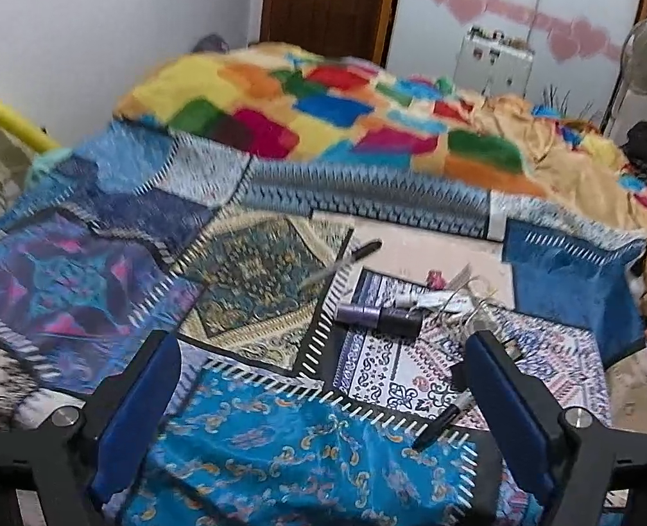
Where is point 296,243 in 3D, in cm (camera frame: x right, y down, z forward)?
(-3.2, -2.3, 47.0)

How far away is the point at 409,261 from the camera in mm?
466

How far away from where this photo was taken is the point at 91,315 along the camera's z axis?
320 millimetres

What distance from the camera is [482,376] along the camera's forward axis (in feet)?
0.34

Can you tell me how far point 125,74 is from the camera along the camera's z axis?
1.37 m

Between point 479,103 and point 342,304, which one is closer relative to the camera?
point 342,304

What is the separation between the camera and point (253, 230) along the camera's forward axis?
0.48 m

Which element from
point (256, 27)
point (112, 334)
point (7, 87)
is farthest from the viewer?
point (256, 27)

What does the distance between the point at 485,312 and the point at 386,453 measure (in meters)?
0.20

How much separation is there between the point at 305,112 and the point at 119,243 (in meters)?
0.47

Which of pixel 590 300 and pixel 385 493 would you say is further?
pixel 590 300

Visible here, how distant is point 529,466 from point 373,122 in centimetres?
72.9

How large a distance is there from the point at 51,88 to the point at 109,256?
1057mm

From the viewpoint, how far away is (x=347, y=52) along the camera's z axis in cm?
249.5

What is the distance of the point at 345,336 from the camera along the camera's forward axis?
37.3 cm

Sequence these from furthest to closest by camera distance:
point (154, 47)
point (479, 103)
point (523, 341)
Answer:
point (154, 47) → point (479, 103) → point (523, 341)

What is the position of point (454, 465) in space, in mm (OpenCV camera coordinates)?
(107, 168, 282)

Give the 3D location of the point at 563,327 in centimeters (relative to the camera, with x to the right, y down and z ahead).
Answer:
(28.8, 8.3, 40.8)

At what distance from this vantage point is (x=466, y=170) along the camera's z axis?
0.57m

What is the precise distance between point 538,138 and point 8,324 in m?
1.24

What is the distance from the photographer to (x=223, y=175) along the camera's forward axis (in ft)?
2.08

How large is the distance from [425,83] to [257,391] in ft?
3.41
